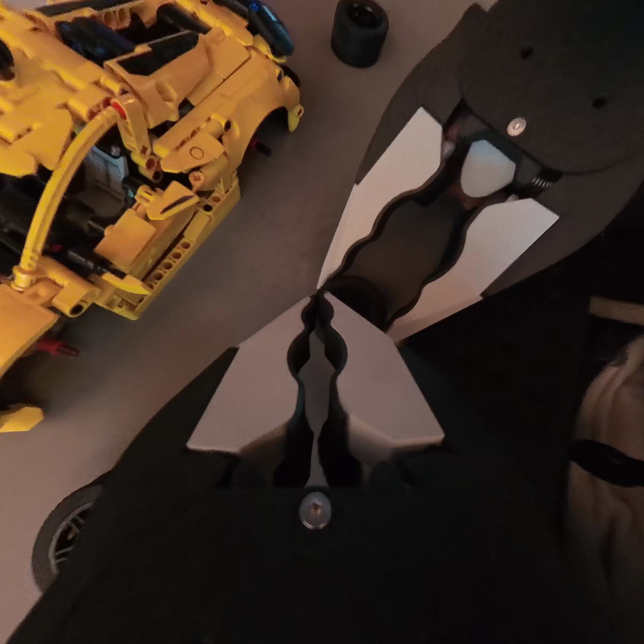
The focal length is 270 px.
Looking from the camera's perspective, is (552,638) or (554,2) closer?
(552,638)

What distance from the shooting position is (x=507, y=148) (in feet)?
0.367

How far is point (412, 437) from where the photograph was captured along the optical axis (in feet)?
0.218

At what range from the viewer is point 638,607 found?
0.556 ft

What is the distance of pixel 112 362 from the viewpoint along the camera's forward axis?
5.73 inches

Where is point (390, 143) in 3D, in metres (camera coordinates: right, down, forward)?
(0.032, -0.083, 0.125)

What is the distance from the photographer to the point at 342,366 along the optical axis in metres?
0.093

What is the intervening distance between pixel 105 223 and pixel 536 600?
176mm

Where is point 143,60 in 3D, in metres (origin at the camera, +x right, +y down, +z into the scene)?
(-0.079, -0.115, 0.119)

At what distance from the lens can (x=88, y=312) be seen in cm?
14.9

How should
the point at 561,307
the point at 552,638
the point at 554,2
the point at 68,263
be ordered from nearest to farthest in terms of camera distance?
the point at 552,638
the point at 554,2
the point at 68,263
the point at 561,307

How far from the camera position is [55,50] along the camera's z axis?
107 mm

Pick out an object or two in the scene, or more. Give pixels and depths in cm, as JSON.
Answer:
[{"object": "yellow lego car", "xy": [139, 167], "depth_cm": 13.5}, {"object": "large spoked wheel", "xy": [64, 533], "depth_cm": 10.4}, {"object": "table", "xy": [271, 244], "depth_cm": 17.8}, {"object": "tyre", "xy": [360, 291], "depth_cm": 16.1}]

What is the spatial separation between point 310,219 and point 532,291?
15.6 cm

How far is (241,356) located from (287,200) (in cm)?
13.7

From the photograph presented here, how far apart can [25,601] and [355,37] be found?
386 mm

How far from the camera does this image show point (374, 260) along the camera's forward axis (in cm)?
19.0

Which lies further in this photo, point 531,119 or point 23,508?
point 23,508
